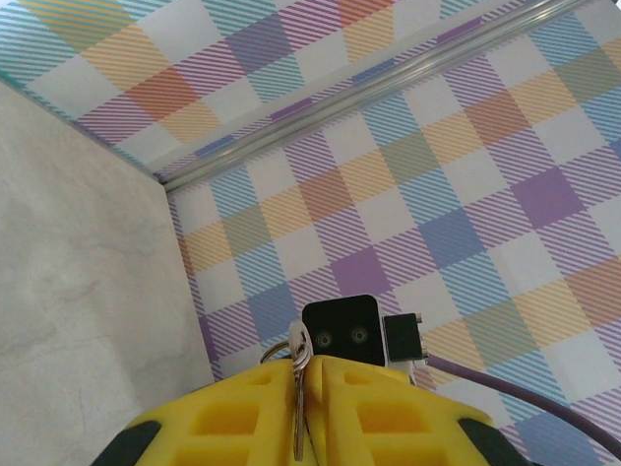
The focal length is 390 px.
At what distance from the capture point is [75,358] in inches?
15.47

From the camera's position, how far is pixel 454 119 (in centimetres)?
75.3

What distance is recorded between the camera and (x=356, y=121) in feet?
2.600

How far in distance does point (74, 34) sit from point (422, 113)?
596 mm

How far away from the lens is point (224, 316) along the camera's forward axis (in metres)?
0.750

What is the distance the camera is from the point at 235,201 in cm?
80.8

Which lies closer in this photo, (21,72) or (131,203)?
(21,72)

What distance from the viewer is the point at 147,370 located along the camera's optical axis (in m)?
0.495

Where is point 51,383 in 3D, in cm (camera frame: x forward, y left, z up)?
(35.5, 24.3, -14.1)

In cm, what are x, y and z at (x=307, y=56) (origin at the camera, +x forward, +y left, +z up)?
(66.4, 0.5, 30.4)

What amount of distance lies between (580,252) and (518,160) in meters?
0.191

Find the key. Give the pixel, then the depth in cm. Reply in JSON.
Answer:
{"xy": [297, 415], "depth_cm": 8.9}

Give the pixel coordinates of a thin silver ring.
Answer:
(288, 344)

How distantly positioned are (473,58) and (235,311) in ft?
2.268

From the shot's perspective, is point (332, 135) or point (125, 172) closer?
point (125, 172)

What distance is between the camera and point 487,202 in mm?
701

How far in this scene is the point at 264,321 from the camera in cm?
73.2

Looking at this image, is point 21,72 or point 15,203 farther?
point 21,72

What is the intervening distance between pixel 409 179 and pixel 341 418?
71.4 cm
